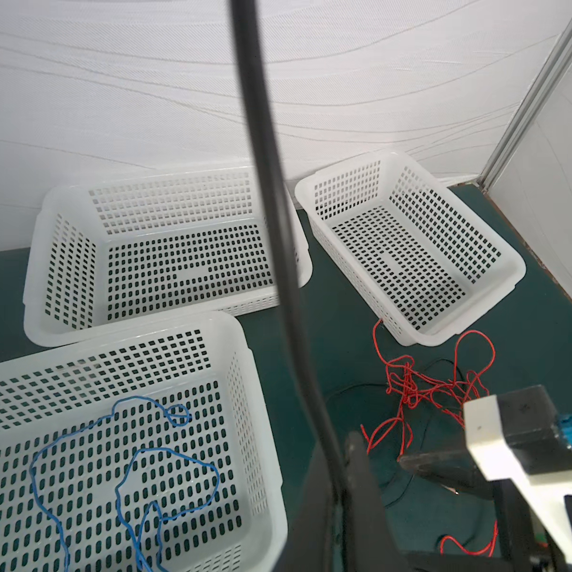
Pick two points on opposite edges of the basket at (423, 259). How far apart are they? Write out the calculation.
Physical size ≈ 35.6 cm
Edge pixels: (346, 160), (476, 319)
Apparent size = √((476 − 346)² + (319 − 160)²) = 205 px
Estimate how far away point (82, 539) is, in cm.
34.6
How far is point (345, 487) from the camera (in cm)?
7.1
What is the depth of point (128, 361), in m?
0.393
